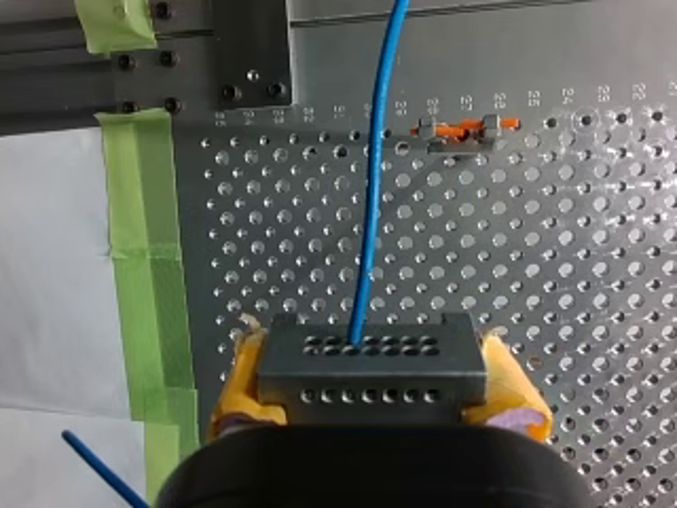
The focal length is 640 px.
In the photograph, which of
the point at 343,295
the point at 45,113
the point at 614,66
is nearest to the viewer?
the point at 614,66

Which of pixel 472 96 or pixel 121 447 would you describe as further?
pixel 121 447

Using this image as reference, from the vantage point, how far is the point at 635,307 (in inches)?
15.27

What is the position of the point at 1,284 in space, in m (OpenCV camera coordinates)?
(-0.246, 0.023, 0.475)

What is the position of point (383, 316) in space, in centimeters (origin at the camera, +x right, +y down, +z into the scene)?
(3.0, 4.1, 41.9)

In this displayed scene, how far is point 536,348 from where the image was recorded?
40.2 centimetres

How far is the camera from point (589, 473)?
0.41 metres

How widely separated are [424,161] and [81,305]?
0.861ft

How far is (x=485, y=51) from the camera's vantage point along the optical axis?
1.270ft

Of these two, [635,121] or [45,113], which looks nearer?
[635,121]

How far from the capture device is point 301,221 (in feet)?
1.38

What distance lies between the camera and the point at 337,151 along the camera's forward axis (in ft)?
1.35

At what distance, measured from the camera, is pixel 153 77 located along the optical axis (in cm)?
42.9

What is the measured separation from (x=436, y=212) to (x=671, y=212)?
14.0 cm

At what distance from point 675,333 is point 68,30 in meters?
0.44

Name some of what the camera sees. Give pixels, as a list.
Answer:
- grey block-shaped connector (371,348)

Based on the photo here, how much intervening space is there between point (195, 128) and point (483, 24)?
19.4 cm

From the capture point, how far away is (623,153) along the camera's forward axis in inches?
14.89
